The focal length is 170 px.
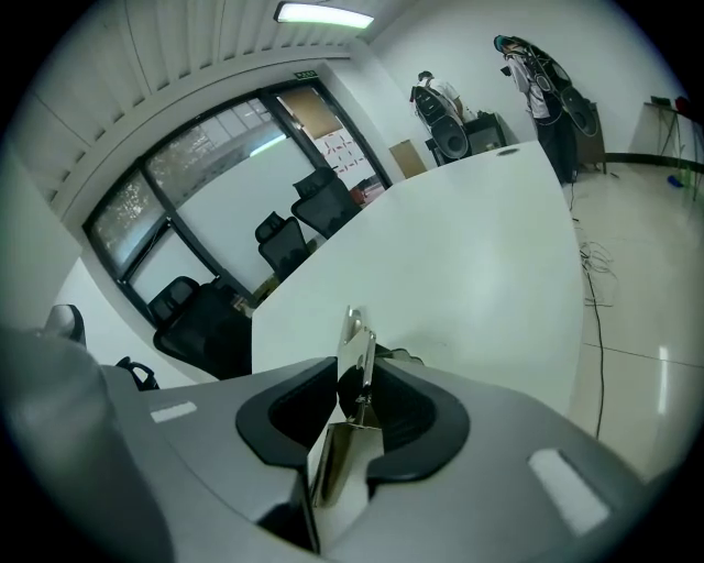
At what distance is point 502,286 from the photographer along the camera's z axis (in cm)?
12.7

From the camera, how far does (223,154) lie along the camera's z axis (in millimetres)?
1212

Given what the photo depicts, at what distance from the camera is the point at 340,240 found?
19.11 inches

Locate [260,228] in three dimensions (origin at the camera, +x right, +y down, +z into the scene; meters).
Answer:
(-0.853, -0.452, 1.362)

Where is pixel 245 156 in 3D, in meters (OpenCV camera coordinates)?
(-1.144, -1.285, 1.339)

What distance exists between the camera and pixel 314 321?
26.3cm

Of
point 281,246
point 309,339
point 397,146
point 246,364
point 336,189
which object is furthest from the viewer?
point 397,146

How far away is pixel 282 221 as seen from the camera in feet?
4.400

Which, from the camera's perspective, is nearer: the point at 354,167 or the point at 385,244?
the point at 385,244

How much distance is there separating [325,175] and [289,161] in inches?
36.82

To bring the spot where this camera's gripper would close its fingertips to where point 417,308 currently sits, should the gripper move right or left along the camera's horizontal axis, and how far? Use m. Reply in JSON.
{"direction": "right", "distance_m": 0.077}

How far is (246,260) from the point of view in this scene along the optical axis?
4.948ft

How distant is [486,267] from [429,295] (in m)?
0.071

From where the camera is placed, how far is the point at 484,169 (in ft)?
1.011

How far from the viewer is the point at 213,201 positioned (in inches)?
49.51

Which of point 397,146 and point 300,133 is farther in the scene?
point 397,146

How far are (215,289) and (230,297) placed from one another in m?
0.726

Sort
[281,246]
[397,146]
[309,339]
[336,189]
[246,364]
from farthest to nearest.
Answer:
[397,146] → [281,246] → [336,189] → [246,364] → [309,339]

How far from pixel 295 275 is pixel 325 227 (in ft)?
2.446

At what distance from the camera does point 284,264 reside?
1.438m

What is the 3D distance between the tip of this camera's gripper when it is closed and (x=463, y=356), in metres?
0.096

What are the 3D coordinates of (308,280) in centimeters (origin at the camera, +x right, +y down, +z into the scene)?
(-10.9, 0.8, 39.2)

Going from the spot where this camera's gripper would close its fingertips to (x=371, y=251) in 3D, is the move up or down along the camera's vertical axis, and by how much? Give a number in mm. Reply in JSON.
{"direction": "up", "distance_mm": 106}

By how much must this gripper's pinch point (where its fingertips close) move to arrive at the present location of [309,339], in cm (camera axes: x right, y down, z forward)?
(-5.9, 4.0, 13.0)

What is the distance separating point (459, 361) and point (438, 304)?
63 mm

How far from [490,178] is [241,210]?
1.888 meters

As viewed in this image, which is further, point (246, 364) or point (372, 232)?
point (246, 364)
